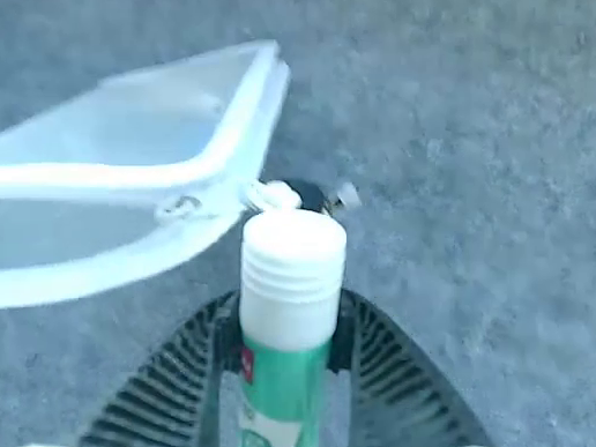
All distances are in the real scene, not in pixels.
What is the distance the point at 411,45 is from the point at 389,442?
10.26 inches

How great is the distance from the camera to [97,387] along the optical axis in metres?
0.34

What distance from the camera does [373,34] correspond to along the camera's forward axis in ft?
1.00

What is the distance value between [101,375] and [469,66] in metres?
0.29

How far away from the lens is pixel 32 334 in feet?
1.18

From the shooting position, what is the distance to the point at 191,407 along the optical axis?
90 millimetres

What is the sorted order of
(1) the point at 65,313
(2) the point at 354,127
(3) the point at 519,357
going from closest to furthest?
(3) the point at 519,357 → (2) the point at 354,127 → (1) the point at 65,313

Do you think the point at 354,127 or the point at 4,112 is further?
the point at 4,112

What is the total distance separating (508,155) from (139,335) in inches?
9.70

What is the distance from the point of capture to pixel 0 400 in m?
0.36

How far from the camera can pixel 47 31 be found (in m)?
0.38

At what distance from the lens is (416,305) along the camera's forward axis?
0.936 feet

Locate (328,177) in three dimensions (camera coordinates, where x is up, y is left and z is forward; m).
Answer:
(0.027, -0.018, 0.307)

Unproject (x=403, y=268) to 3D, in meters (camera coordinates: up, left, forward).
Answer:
(-0.025, -0.059, 0.289)

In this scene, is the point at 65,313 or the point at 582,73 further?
the point at 65,313

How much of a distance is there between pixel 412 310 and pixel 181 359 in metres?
0.20

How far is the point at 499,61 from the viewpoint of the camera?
0.927 feet

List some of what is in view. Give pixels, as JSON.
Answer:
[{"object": "glue stick", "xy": [290, 256]}, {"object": "pouch", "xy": [104, 138]}]
